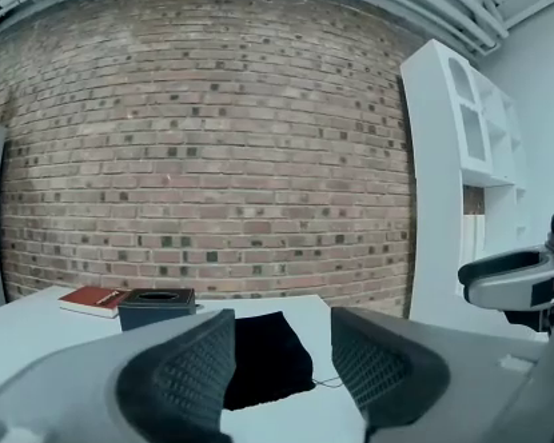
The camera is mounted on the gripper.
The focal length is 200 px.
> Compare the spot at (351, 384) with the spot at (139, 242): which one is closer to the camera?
spot at (351, 384)
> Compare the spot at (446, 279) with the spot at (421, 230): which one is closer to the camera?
spot at (446, 279)
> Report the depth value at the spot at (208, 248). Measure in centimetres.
75.5
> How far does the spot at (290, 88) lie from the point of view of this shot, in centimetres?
78.3
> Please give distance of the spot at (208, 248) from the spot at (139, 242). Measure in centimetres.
28.0
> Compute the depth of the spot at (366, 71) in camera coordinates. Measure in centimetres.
85.0
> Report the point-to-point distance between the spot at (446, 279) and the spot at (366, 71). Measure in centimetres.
107.6
